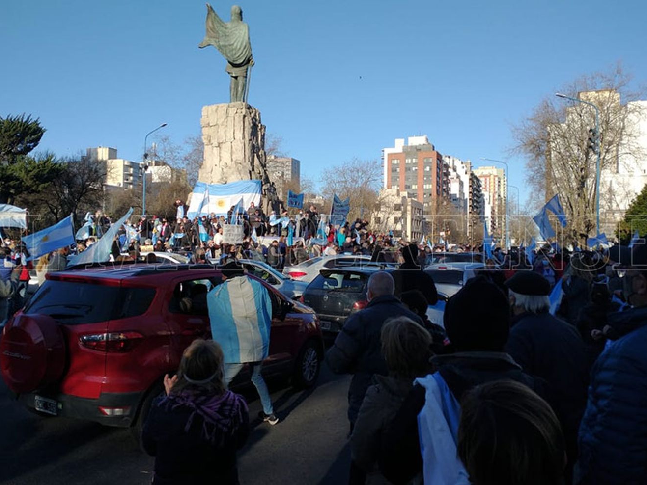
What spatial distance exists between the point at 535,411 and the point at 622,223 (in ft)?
167

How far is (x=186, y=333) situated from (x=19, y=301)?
30.1 ft

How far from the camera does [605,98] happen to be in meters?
43.8

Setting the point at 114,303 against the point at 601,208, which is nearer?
the point at 114,303

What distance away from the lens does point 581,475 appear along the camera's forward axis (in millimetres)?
2406

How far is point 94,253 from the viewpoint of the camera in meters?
10.6

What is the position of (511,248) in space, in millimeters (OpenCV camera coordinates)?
(8883, 291, 26279)

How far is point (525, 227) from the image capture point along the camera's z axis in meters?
31.1

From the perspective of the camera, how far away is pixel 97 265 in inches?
280

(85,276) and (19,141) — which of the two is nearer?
(85,276)

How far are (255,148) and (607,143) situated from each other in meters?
30.0

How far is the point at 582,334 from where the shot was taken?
6.21 metres

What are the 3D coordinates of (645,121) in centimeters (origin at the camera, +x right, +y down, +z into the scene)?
(4513, -1692, 7843)

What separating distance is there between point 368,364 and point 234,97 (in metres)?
28.1

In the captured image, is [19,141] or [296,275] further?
[19,141]

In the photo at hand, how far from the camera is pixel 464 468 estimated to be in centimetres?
192

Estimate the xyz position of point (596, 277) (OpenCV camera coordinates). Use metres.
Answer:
(4.87, 0.62, 9.94)

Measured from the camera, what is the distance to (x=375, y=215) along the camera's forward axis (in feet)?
222

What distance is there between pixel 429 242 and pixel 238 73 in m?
17.8

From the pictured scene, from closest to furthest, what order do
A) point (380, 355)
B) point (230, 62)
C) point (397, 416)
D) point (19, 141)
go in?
1. point (397, 416)
2. point (380, 355)
3. point (230, 62)
4. point (19, 141)

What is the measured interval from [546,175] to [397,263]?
3490cm

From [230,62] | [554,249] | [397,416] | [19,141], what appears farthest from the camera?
[19,141]

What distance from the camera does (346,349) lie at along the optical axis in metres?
4.17
